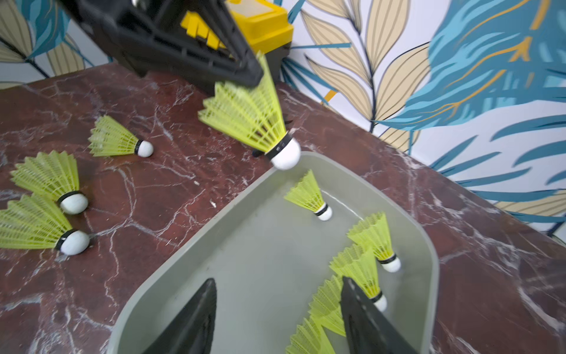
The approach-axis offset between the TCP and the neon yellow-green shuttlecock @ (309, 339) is 65 mm.
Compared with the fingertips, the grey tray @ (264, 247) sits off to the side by 23 mm to the left.
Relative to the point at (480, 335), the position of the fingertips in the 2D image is higher.
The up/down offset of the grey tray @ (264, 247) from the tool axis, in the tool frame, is 134 mm down.
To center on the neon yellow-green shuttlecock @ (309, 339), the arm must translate right.
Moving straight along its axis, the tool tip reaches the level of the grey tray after 157 mm.
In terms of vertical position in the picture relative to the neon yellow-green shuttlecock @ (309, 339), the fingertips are further up.
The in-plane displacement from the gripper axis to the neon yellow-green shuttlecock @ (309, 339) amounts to 36 mm to the right and 177 mm down.
